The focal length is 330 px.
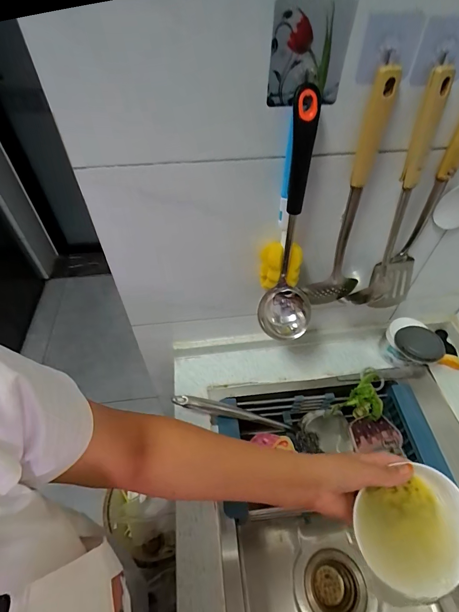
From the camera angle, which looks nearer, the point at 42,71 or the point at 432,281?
the point at 42,71

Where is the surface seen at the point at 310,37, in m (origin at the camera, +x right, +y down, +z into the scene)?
(0.075, -0.251, 0.308)

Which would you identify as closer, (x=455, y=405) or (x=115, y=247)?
(x=115, y=247)

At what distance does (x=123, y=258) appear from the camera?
1.665 ft

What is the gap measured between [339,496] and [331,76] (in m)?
0.450

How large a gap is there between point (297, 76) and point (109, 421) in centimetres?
39.4

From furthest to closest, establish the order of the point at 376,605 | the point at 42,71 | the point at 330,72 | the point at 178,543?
the point at 376,605 > the point at 178,543 > the point at 330,72 > the point at 42,71

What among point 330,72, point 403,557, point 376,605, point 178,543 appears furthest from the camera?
point 376,605

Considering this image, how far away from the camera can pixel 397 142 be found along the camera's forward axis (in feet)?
1.296

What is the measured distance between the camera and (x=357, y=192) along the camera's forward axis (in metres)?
0.414

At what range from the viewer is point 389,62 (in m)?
0.326

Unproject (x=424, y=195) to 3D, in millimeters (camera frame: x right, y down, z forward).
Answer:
(269, -152, 456)

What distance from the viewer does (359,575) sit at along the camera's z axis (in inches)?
23.95

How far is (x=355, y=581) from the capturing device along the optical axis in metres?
0.607

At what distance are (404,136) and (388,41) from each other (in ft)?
0.350

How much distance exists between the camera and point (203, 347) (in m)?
0.675

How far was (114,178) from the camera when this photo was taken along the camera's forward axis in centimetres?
38.9

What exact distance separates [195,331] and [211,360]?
8.4cm

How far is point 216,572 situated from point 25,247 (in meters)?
1.721

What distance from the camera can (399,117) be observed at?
369 mm

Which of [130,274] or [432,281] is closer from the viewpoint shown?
[130,274]

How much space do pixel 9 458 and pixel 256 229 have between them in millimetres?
380

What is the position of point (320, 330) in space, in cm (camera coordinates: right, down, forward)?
(19.1, 5.1, 69.0)
